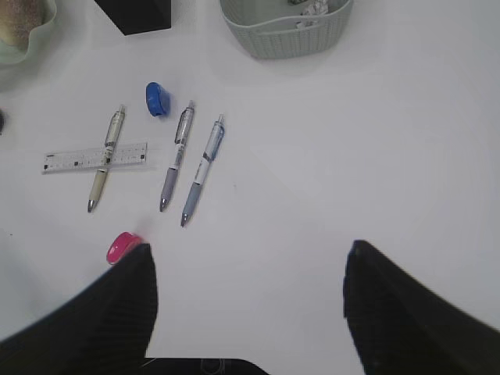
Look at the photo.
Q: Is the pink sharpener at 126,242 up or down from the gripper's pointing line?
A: down
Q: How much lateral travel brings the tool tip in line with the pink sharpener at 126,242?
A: left 5.4 in
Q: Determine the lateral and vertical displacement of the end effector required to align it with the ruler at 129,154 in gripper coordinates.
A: left 5.9 in, down 4.6 in
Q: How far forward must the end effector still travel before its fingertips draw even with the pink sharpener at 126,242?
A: 11.1 in
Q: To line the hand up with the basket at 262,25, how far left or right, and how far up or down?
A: right 0.9 in, up 1.8 in
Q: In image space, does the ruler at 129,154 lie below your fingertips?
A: no
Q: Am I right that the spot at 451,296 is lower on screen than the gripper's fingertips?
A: yes
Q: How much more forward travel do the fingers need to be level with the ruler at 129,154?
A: 14.9 in
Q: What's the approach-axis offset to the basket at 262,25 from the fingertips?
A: 13.3 in
